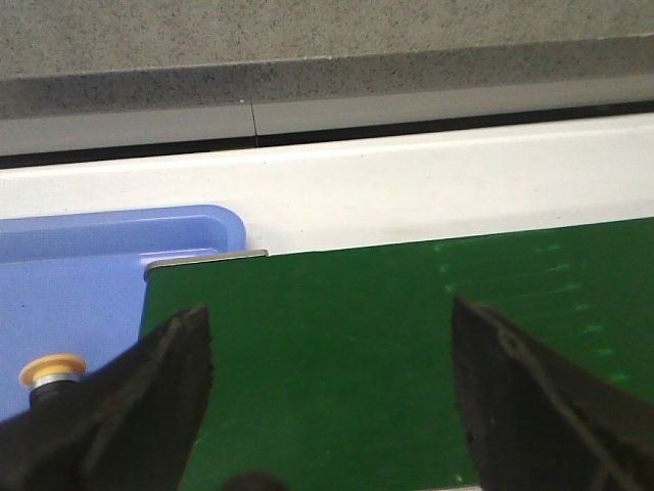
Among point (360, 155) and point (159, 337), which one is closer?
point (159, 337)

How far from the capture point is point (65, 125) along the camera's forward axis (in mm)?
463

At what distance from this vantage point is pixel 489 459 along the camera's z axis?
93mm

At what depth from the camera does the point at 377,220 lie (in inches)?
17.05

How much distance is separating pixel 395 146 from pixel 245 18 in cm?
18.8

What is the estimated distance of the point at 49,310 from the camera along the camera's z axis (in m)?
0.380

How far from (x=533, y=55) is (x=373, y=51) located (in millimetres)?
148

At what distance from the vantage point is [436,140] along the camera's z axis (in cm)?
50.2

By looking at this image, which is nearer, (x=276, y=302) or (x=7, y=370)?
(x=276, y=302)

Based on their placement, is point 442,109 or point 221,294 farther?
point 442,109

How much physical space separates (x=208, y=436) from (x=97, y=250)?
21.7 cm

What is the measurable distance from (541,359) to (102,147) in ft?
1.602

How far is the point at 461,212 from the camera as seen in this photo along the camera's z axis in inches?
17.19

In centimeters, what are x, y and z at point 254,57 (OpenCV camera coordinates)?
(-6.3, -14.2, 43.4)

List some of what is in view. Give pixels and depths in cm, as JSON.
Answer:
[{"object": "blue plastic tray", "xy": [122, 239], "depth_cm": 40.6}, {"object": "button", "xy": [54, 370], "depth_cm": 31.6}]

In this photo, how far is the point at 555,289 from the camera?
1.006 feet

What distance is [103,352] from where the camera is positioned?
1.172 feet

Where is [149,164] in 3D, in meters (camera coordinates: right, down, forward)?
(-0.173, -0.057, 0.489)
